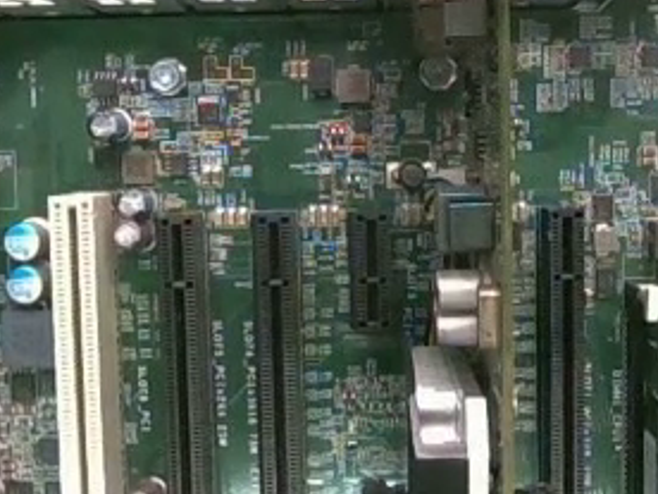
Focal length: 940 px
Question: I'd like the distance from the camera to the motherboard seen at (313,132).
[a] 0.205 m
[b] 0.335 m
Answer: [a] 0.205 m

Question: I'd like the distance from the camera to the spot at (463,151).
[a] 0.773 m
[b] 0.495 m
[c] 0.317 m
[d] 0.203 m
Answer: [d] 0.203 m

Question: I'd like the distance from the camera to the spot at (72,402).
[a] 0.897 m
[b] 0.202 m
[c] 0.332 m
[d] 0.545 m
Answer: [b] 0.202 m

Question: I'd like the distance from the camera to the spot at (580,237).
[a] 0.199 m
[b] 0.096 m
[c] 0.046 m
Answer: [a] 0.199 m

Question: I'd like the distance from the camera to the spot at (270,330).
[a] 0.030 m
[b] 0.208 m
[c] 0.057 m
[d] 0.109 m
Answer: [b] 0.208 m

